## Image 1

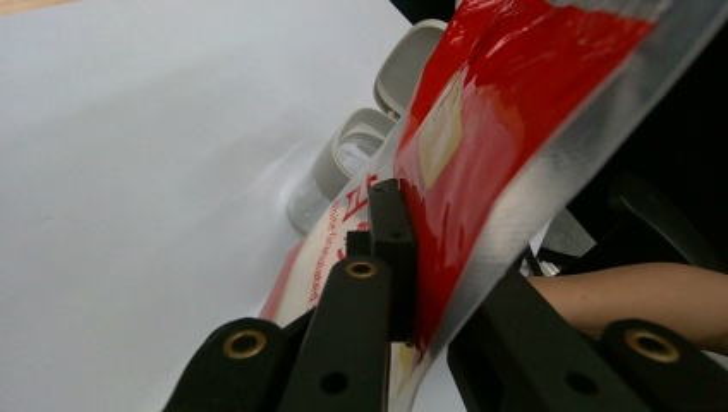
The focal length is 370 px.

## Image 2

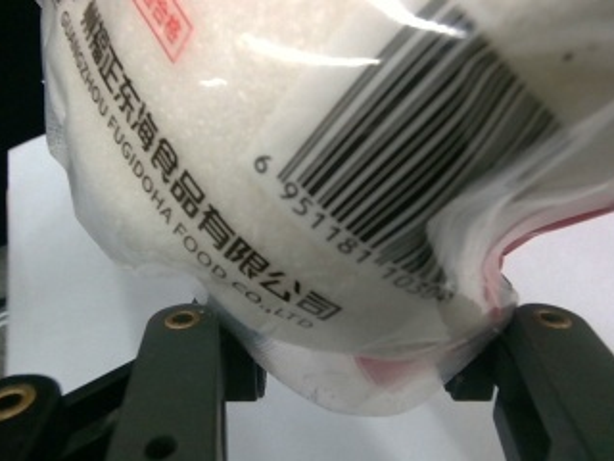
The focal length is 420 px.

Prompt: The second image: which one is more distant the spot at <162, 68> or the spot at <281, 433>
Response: spot at <281, 433>

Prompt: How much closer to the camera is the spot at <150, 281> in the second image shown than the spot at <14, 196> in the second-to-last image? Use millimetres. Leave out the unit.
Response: 33

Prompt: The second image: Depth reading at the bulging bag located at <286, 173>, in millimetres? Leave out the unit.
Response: 47

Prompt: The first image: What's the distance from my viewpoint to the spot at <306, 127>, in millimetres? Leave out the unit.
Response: 381

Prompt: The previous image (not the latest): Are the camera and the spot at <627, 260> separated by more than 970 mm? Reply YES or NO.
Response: NO

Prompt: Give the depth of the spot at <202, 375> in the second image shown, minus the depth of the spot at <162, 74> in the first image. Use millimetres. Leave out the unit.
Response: -269

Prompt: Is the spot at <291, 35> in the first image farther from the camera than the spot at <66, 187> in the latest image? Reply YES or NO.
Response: YES

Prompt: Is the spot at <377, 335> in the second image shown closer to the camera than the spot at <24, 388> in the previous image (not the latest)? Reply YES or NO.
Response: YES

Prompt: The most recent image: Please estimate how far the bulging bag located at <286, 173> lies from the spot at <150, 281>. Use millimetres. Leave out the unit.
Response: 183

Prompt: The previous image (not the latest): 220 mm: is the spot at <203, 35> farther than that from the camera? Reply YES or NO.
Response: YES

